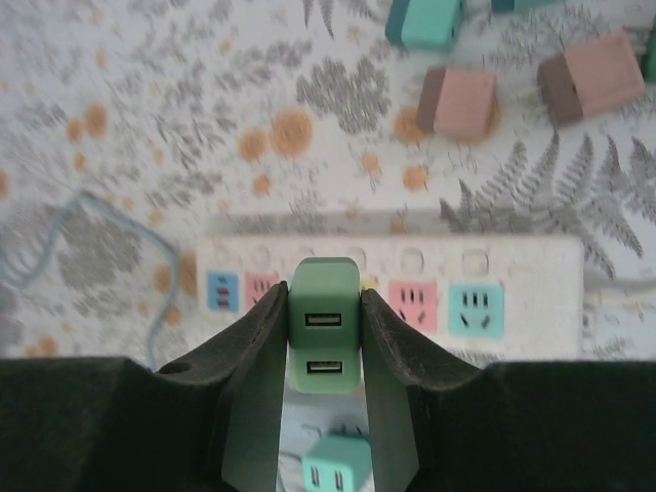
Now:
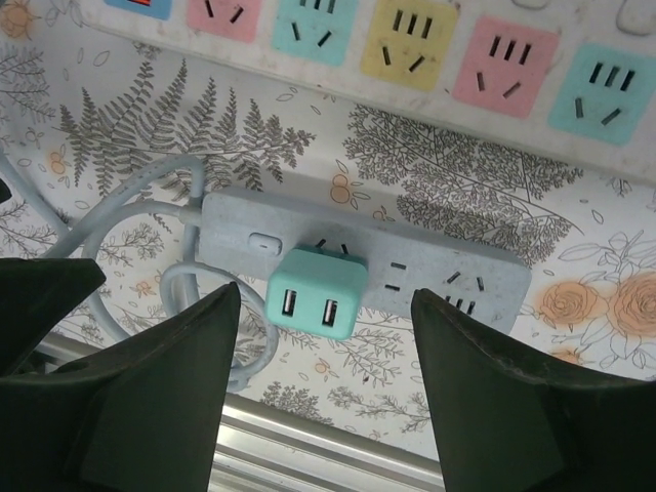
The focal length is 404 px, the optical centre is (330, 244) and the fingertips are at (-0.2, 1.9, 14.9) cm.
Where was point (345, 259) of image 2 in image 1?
[355, 438]
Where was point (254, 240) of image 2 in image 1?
[303, 431]
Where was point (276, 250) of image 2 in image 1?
[317, 435]
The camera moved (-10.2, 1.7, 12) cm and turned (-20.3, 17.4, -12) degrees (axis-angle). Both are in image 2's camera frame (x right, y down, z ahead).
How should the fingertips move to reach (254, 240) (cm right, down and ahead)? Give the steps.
Match in image 1: (303, 431)
Lens distortion: small
Corrected for the turn = (303, 431) rotated by (20.3, -17.4, 12) degrees = (157, 262)
Disparity in x = 157 - 254 = -97 px
Pixels from centre = 157 - 330 = -173 px
Depth = (focal length × move right - pixels from centre × move ahead) / disparity = (404 × (-10.2) - (-173) × 12) / (-97) = (-4120.8 - (-2076)) / (-97) = -2044.8 / (-97) = 21.1 cm
Right of the camera = (x - centre x) × depth / focal length = (254 - 330) × 21.1 / 404 = -4.0 cm
Down from the camera = (y - centre y) × depth / focal length = (240 - 244) × 21.1 / 404 = -0.2 cm
Offset = (right, down, depth) - fingertips = (-4.0, -0.2, 21.1) - (-0.2, 1.9, 14.9) = (-3.8, -2.1, 6.2) cm
Between the fingers? no
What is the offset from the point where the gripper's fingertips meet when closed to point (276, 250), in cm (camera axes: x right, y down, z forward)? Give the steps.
Match in image 1: (317, 435)
Lens distortion: small
Corrected for the turn = (317, 435) rotated by (20.3, -17.4, 12) degrees = (171, 267)
Disparity in x = 171 - 276 = -105 px
Pixels from centre = 171 - 330 = -159 px
Depth = (focal length × move right - pixels from centre × move ahead) / disparity = (404 × (-10.2) - (-159) × 12) / (-105) = (-4120.8 - (-1908)) / (-105) = -2212.8 / (-105) = 21.1 cm
Right of the camera = (x - centre x) × depth / focal length = (276 - 330) × 21.1 / 404 = -2.8 cm
Down from the camera = (y - centre y) × depth / focal length = (250 - 244) × 21.1 / 404 = 0.3 cm
Offset = (right, down, depth) - fingertips = (-2.8, 0.3, 21.1) - (-0.2, 1.9, 14.9) = (-2.6, -1.6, 6.2) cm
Between the fingers? no
